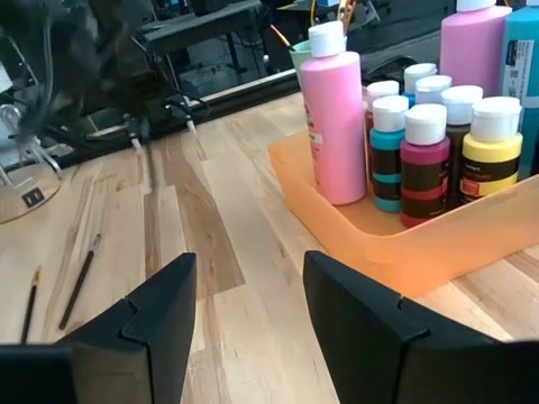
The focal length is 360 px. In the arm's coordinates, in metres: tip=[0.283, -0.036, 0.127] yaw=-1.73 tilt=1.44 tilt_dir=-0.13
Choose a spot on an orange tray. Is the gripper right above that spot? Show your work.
Orange tray: at (439, 241)
Spot straight below the gripper: below the image
Offset right in the image ≈ 0.103 m
Offset up in the image ≈ 0.098 m
Image right, in the arm's axes = (cos(yaw), sin(yaw)) = (cos(-1.73), sin(-1.73)) = (-0.159, -0.987)
Image up, in the arm's axes = (-sin(yaw), cos(yaw)) = (0.987, -0.159)
Move = offset right × image right + offset up × image up = 0.103 × (-0.159, -0.987) + 0.098 × (0.987, -0.159) = (0.080, -0.117) m
Goal = tip + move = (0.283, -0.036) + (0.080, -0.117) = (0.363, -0.153) m
Length of the move = √(0.080² + (-0.117)²) = 0.142 m
Lined up (within 0.02 m)? 0.142 ≥ 0.02, so no
